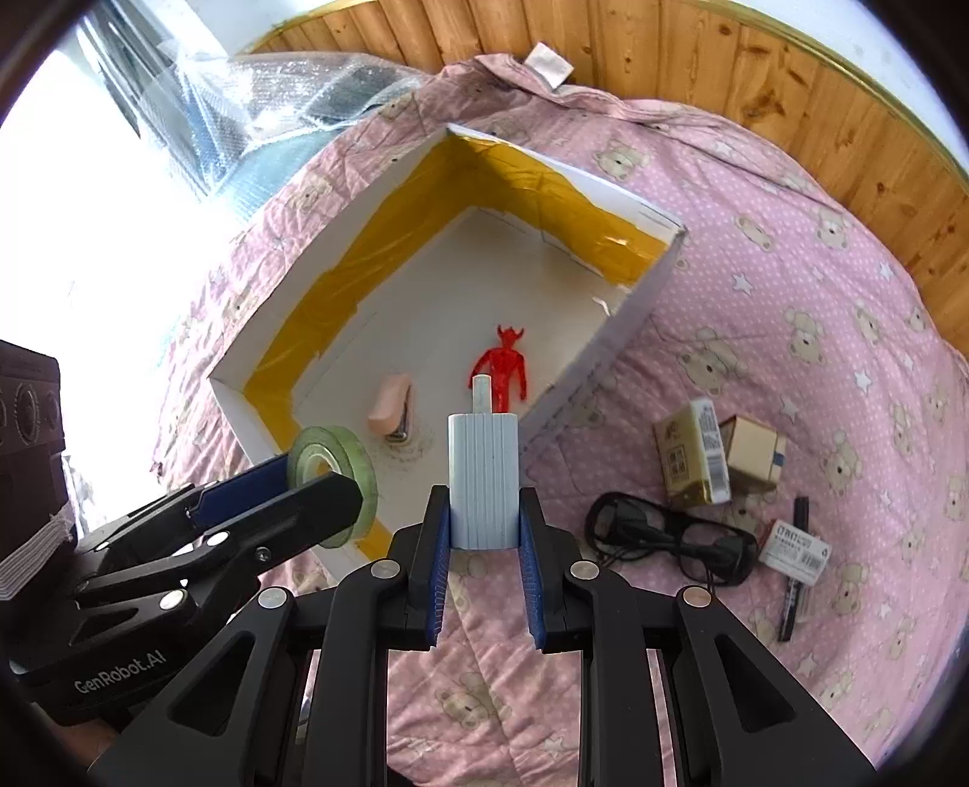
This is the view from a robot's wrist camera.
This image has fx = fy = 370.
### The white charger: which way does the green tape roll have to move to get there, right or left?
right

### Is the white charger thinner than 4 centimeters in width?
yes

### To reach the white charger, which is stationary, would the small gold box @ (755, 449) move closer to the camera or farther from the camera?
closer

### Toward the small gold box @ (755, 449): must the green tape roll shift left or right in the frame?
right

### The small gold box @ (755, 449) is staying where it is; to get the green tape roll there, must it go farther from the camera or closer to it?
farther

